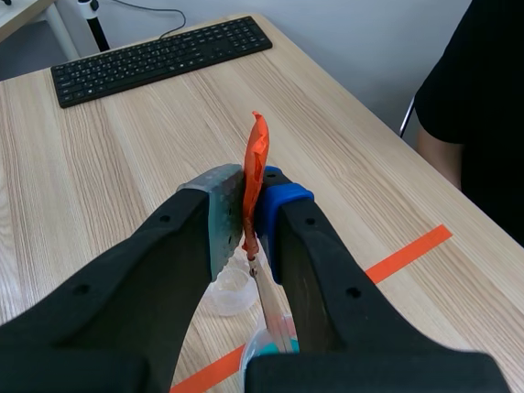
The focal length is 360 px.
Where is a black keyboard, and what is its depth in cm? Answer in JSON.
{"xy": [82, 81], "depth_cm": 65.7}
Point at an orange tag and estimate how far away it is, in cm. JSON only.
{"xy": [257, 146], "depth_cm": 11.0}
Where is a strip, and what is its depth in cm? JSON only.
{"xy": [223, 367], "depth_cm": 37.5}
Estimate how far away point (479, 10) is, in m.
0.482
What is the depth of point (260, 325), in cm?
40.3
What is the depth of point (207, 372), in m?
0.372
